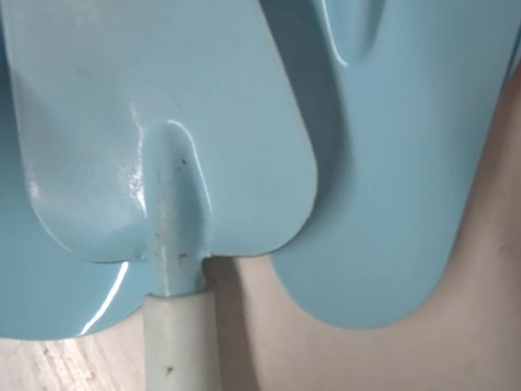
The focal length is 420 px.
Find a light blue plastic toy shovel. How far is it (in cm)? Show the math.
Location: (170, 168)
Edge pixels: (97, 260), (315, 187)
Apparent size = √((315 - 97)² + (260 - 187)²) = 230 px
Actual size ≈ 5.3 cm
Distance = focal length × actual size / apparent size = 420 × 5.3 / 230 = 9.7 cm
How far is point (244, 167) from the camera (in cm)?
9.4
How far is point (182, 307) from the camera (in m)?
0.10
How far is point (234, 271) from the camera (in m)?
0.12
